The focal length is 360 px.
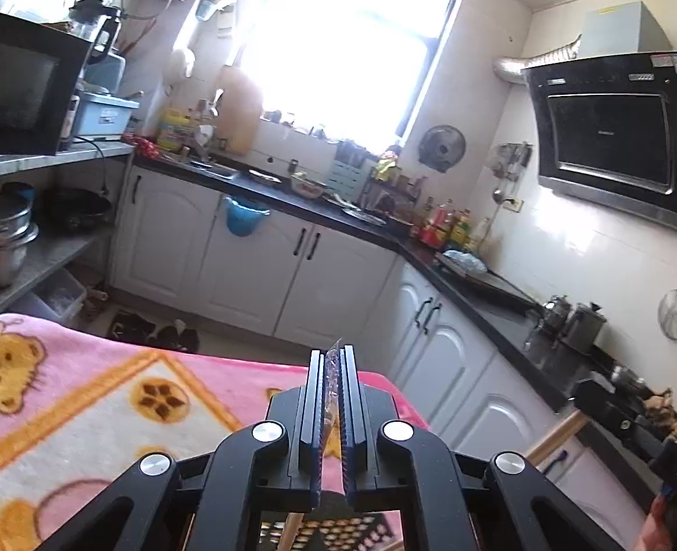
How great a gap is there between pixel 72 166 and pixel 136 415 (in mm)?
1404

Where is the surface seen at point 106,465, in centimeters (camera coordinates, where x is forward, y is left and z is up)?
(31.5, 27.2, -22.5)

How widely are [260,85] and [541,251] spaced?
170.5 centimetres

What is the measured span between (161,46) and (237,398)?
1.680 meters

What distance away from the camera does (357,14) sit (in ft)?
5.947

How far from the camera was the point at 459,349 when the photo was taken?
3.463 feet

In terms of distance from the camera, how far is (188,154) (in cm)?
159.4

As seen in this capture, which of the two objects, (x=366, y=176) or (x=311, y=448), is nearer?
(x=311, y=448)

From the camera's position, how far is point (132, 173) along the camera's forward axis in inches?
50.92

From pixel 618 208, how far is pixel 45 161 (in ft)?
6.113

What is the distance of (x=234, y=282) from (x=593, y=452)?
1.466 m

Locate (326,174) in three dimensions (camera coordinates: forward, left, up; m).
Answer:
(2.004, 0.068, 0.577)

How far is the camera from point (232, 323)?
1.645 metres

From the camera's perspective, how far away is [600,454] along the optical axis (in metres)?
0.484

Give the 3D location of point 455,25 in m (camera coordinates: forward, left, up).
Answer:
(1.826, -0.774, 1.620)

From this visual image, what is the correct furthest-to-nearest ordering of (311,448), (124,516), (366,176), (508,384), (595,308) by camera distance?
(366,176)
(595,308)
(508,384)
(311,448)
(124,516)

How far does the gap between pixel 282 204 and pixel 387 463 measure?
1459 mm

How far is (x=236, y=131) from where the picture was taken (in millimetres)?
1813

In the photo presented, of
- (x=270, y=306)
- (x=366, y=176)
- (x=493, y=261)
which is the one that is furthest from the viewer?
(x=366, y=176)

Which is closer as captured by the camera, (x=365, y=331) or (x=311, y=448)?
(x=311, y=448)

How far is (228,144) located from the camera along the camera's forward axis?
181.7 centimetres

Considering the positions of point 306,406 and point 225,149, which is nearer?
point 306,406

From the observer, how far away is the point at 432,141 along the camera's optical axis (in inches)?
78.96
